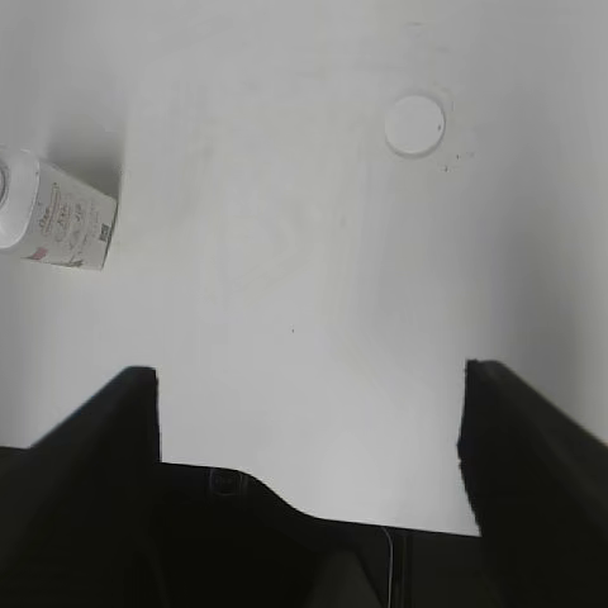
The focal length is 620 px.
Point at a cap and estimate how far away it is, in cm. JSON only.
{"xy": [416, 123], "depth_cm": 40.9}
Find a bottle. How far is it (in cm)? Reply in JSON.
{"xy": [22, 209], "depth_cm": 34.4}
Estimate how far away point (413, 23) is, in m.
0.418
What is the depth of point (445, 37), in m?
0.413
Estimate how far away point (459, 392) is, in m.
0.391
